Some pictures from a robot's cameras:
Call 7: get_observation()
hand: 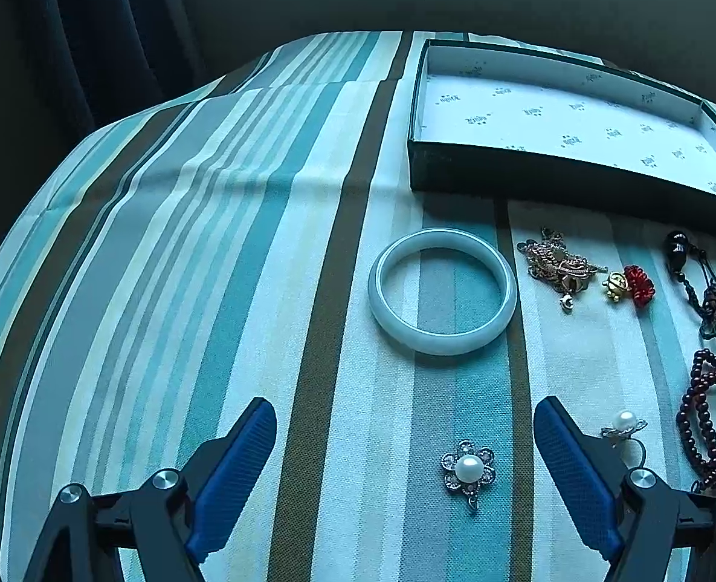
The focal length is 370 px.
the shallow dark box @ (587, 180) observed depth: 177 millimetres
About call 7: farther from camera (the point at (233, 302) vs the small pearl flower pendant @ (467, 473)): the point at (233, 302)
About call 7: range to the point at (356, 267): 187 millimetres
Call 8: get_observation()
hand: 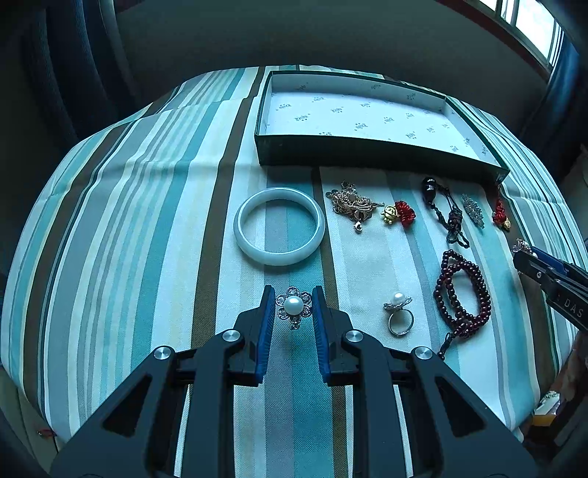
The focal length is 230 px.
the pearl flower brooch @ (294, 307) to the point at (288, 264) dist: 45 millimetres
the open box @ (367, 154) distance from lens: 198 millimetres
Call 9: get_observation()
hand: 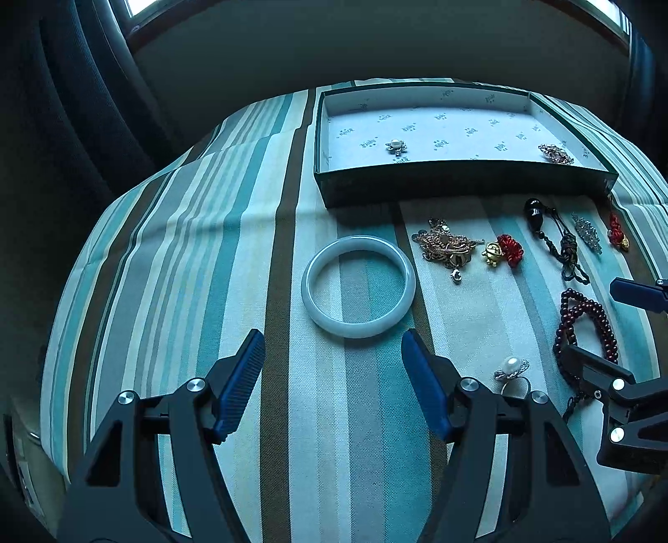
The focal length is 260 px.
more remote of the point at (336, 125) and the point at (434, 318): the point at (336, 125)
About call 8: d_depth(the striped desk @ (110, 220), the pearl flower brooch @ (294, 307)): 60 millimetres
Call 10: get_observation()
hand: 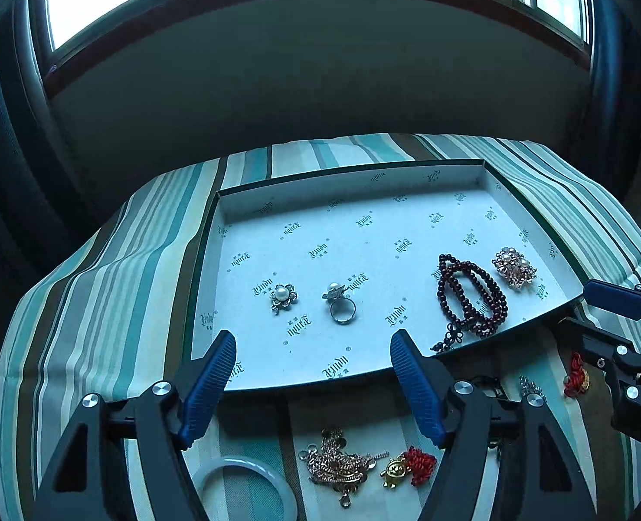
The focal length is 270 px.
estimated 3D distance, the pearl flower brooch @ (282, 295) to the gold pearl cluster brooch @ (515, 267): 205 millimetres
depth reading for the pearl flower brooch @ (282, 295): 201 millimetres
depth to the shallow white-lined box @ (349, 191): 287 millimetres
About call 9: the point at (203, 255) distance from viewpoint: 201 millimetres
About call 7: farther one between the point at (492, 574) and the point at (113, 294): the point at (113, 294)
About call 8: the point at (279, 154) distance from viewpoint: 199 millimetres
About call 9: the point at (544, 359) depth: 106 millimetres
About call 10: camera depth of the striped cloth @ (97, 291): 229 millimetres
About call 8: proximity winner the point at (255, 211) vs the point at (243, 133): the point at (255, 211)
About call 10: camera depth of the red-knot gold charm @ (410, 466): 112 millimetres
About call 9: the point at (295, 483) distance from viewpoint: 99 millimetres
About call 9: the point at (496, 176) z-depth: 162 millimetres
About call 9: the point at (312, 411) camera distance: 121 millimetres
